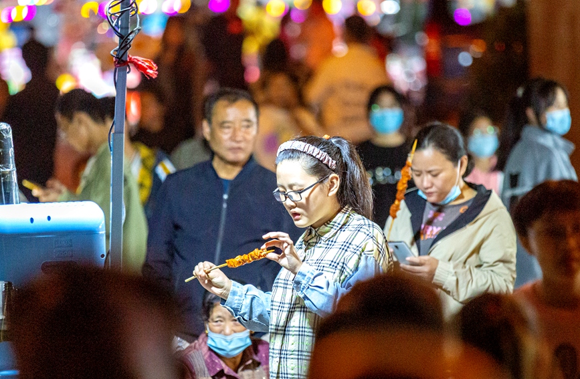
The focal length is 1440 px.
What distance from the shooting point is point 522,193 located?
925 cm

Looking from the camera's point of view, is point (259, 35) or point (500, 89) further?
point (259, 35)

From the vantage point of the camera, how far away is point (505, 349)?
3086mm

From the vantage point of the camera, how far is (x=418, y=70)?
17562 mm

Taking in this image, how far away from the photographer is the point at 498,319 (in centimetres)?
317

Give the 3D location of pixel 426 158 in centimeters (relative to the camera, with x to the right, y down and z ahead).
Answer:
(68, -16, 720)

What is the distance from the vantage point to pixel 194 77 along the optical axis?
42.0 feet

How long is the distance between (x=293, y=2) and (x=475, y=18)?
7.47 ft

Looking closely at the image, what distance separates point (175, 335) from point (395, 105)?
21.2ft

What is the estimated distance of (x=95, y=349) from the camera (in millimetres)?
2494

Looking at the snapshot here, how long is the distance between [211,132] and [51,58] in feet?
13.2

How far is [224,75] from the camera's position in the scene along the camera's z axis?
504 inches

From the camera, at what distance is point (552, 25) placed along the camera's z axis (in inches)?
457

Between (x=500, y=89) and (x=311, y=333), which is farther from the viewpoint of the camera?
(x=500, y=89)

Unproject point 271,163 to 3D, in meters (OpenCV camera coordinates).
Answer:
(-0.14, -0.20, 11.31)

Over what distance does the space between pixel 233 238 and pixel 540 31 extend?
505 centimetres

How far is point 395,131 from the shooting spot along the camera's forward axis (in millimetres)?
8953

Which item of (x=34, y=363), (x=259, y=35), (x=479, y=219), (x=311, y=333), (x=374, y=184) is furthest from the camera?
(x=259, y=35)

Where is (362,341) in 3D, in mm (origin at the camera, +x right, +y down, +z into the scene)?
(133, 280, 2650)

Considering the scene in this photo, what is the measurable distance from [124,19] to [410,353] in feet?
9.79

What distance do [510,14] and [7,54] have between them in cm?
480

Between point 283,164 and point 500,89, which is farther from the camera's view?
point 500,89

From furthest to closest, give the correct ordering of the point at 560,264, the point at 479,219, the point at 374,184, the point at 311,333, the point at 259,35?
the point at 259,35, the point at 374,184, the point at 479,219, the point at 560,264, the point at 311,333
